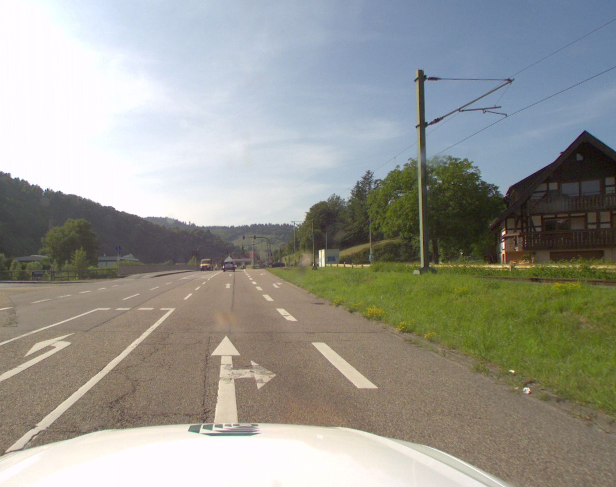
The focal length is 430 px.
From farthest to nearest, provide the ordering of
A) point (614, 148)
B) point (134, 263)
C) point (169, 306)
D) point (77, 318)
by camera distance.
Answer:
point (134, 263), point (614, 148), point (169, 306), point (77, 318)

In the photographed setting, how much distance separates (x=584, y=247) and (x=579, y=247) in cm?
24

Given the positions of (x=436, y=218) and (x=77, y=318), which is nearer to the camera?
(x=77, y=318)

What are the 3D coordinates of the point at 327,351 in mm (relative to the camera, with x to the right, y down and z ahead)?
(240, 1762, 7186)

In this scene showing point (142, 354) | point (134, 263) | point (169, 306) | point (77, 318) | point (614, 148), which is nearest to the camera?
point (142, 354)

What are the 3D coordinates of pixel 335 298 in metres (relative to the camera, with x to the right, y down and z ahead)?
(0.78, 1.94, 15.45)

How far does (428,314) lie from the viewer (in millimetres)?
9941

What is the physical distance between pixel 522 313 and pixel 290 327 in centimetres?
430

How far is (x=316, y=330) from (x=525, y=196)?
3079 cm

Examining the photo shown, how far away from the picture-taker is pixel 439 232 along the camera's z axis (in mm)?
50425

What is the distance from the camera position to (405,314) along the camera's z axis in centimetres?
1024

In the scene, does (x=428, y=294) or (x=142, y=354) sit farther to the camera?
(x=428, y=294)

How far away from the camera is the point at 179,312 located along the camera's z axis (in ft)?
38.6

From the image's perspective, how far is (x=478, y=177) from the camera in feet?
155

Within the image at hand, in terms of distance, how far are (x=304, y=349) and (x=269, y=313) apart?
4.81m

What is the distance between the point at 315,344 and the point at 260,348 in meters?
1.15

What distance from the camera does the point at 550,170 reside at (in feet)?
116

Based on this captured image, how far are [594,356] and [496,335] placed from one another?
172cm

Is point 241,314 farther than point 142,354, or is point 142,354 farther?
point 241,314

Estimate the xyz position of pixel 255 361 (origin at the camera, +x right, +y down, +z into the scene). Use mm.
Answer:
(-817, 1723, 6242)

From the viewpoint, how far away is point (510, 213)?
35872 mm

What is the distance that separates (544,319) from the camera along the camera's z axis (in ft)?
27.0

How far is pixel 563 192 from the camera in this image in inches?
1405
